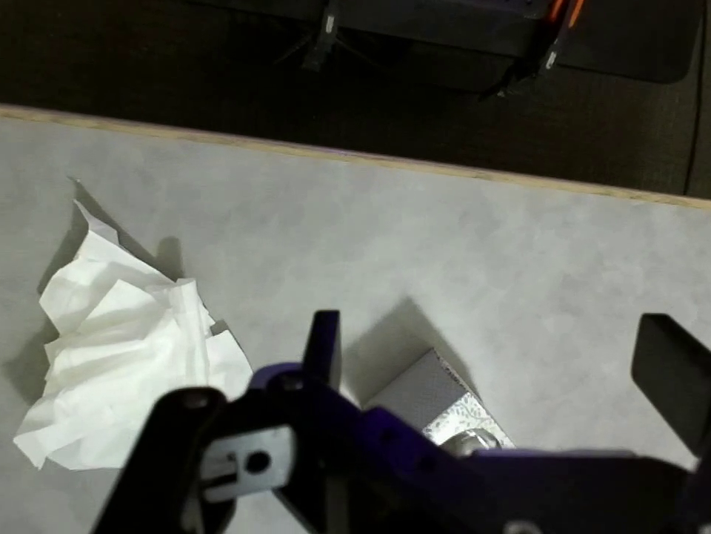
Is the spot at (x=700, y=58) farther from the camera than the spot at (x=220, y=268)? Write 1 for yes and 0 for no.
1
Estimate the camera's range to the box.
It's about 573 mm away.
